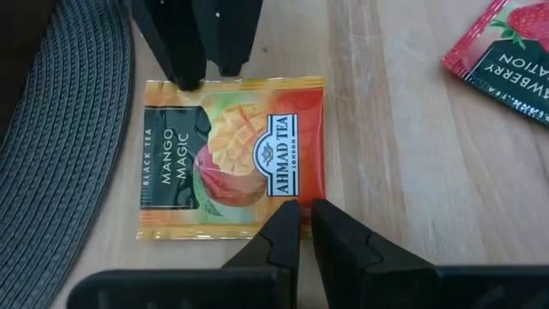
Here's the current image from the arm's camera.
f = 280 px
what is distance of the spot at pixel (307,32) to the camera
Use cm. 13.0
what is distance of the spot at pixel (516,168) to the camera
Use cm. 9.6
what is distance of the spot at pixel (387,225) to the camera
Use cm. 9.7
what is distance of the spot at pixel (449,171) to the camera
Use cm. 9.9
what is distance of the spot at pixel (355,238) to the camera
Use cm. 7.2
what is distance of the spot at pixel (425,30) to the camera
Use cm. 12.0
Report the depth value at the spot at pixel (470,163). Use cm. 9.9
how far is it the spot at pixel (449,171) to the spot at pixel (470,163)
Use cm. 0.8
